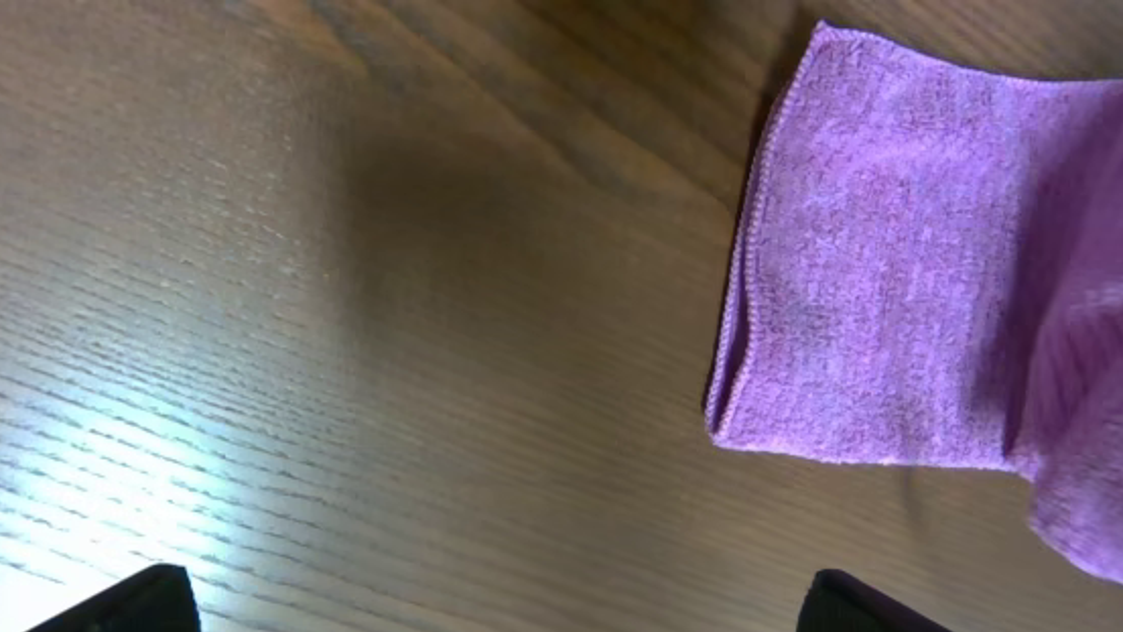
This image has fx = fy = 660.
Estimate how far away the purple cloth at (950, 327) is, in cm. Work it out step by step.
Physical span ≈ 15.4 cm
Endpoints: (925, 464), (996, 76)
Span in pixels = √((996 - 925)² + (464 - 76)²) = 394 px
Depth = focal length × physical span / span in pixels = 660 × 15.4 / 394 = 25.8 cm
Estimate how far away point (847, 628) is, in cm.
8.3
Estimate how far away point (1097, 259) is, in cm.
25.9
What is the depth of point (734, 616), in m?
0.27
